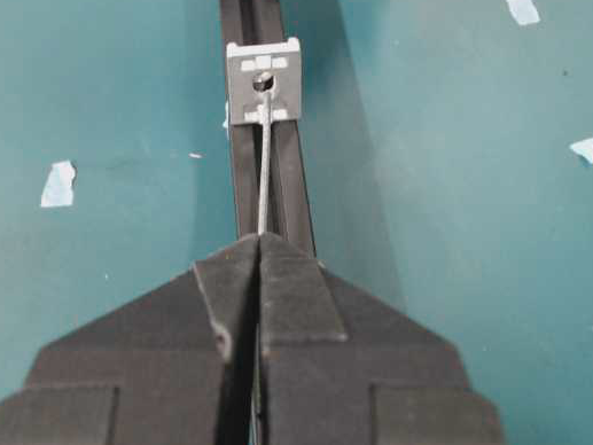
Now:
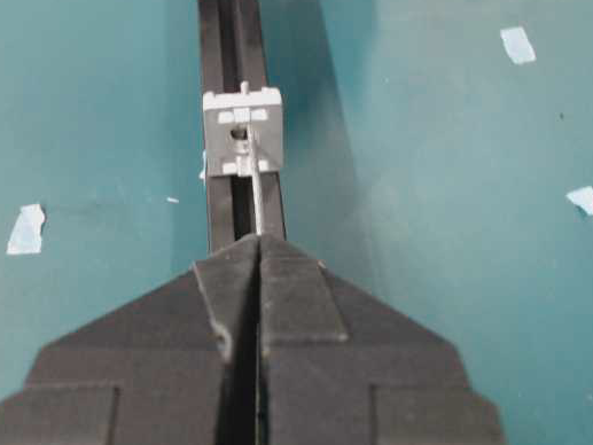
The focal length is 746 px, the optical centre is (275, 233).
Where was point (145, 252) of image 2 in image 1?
[170, 203]
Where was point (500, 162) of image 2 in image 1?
[506, 116]
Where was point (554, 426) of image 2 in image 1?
[558, 356]
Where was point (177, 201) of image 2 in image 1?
[199, 156]
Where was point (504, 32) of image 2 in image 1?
out of view
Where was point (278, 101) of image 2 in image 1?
[296, 49]
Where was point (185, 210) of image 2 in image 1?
[207, 164]
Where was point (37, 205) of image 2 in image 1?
[67, 162]
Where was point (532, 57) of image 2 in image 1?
[536, 19]
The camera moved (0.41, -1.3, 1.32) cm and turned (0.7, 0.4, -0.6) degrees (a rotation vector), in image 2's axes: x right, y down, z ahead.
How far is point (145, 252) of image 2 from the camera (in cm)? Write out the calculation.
Same point in image 1: (170, 203)
Lens distortion: small
Without the rotation = (170, 203) rotated by (-0.7, -0.4, 0.6) degrees = (165, 211)
Parallax in y = 211 − 252 = -41 px
Pixels from centre = 211 − 233 = -22 px
Depth = (focal length × move down − pixels from centre × move ahead) / parallax = (746 × (-1.3) − (-22) × 1.32) / (-41) = (-969.8 − (-29.04)) / (-41) = -940.76 / (-41) = 22.9 cm
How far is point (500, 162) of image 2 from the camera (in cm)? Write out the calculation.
Same point in image 1: (506, 116)
Lens distortion: small
Without the rotation = (506, 116) rotated by (-0.7, -0.4, 0.6) degrees = (501, 128)
Parallax in y = 128 − 162 = -34 px
Pixels from centre = 128 − 233 = -105 px
Depth = (focal length × move down − pixels from centre × move ahead) / parallax = (746 × (-1.3) − (-105) × 1.32) / (-34) = (-969.8 − (-138.6)) / (-34) = -831.2 / (-34) = 24.4 cm
